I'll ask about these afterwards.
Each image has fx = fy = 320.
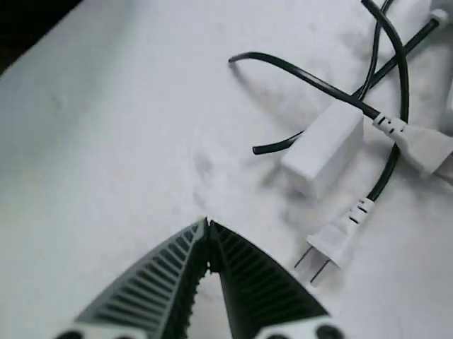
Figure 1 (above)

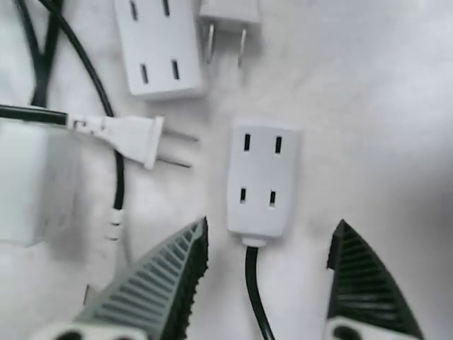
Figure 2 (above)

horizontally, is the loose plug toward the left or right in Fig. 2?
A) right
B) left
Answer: B
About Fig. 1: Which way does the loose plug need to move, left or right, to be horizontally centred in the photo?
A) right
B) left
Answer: B
